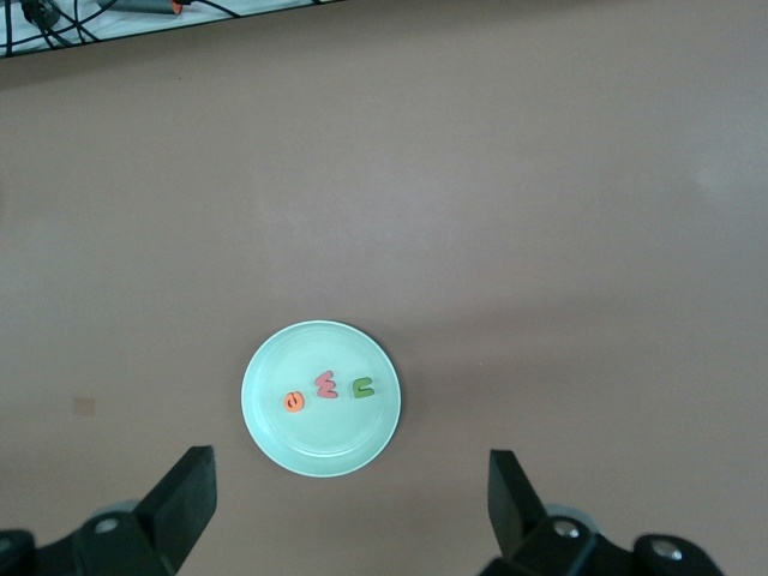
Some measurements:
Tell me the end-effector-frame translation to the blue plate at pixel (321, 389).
Left by 6.9 centimetres / down by 11.6 centimetres / forward by 41.8 centimetres.
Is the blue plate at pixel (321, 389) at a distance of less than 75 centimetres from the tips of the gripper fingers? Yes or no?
Yes.
